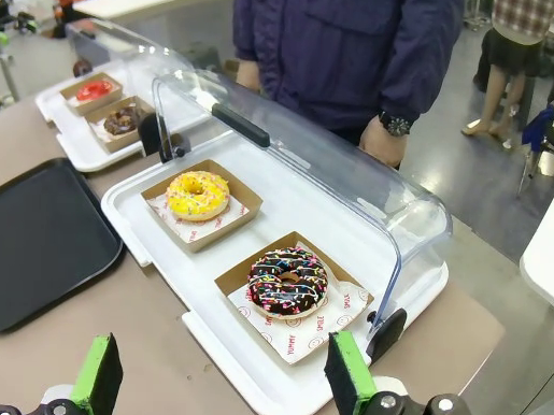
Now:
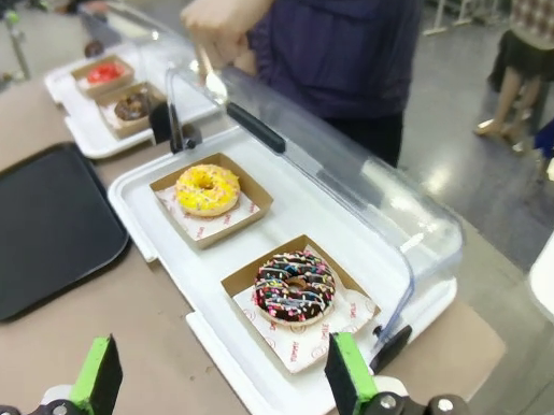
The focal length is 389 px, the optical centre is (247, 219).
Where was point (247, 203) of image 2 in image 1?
[238, 206]
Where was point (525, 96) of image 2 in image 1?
[511, 93]
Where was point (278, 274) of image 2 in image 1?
[270, 270]
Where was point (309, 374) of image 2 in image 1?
[307, 365]
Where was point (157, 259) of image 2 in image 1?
[151, 264]
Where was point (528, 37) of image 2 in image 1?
[510, 34]
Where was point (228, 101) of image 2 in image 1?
[214, 103]
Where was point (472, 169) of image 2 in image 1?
[463, 169]
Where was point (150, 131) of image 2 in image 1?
[139, 143]
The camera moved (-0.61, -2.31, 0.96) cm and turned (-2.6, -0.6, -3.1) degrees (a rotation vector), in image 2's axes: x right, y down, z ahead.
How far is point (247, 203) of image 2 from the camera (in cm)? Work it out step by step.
In image 1: (238, 206)
Lens distortion: small
Corrected for the turn = (238, 206) rotated by (2.6, 0.6, 3.1) degrees = (243, 188)
Shift in y = 188 - 203 = -15 px
Pixels from centre = 188 - 219 = -31 px
Depth = (focal length * move down - pixels from centre * move ahead) / shift = (389 * (-2.31) - (-31) * 0.96) / (-15) = (-898.59 - (-29.76)) / (-15) = -868.83 / (-15) = 57.9 cm
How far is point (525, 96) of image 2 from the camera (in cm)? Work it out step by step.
In image 1: (511, 93)
Lens distortion: too large to triangulate
Depth by eye ~ 190.8 cm
